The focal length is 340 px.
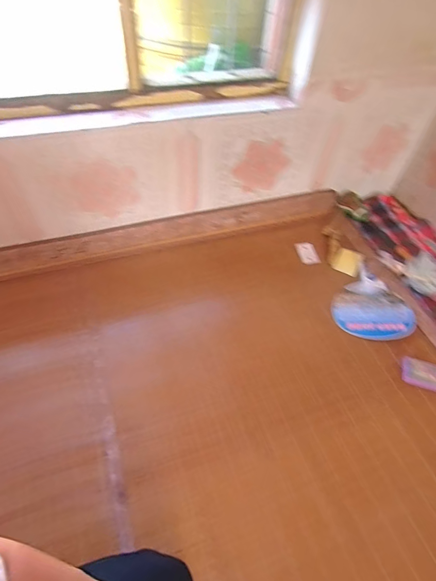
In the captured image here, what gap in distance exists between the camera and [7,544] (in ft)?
1.056

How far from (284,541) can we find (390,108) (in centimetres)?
128.1

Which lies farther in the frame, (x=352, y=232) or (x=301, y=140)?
(x=352, y=232)

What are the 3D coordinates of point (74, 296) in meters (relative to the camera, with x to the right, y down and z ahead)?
(-0.440, 0.020, 1.040)

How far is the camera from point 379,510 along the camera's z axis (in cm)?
73.6

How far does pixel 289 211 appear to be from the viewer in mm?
1309

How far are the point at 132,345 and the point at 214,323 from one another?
0.242 m

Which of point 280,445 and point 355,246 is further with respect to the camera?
point 355,246

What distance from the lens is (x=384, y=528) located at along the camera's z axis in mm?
715

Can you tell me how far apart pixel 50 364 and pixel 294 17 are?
44.57 inches

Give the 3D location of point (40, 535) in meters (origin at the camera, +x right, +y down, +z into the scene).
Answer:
(-0.355, 0.490, 0.679)

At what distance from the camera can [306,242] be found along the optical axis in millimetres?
1250

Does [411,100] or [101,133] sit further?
[411,100]

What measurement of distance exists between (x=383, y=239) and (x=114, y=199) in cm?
96.6

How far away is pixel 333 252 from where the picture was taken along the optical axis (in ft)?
4.014

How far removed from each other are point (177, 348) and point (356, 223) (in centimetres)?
86.2

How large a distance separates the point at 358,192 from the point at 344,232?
0.945ft

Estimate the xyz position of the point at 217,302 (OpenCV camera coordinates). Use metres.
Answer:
(-0.001, 0.038, 1.052)

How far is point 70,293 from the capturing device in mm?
1048

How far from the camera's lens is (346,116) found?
1106 mm

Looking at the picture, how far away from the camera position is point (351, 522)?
0.720 m

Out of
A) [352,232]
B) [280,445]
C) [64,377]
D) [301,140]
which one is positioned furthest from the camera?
[352,232]

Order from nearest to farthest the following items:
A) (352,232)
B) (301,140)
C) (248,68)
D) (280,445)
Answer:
(280,445), (248,68), (301,140), (352,232)
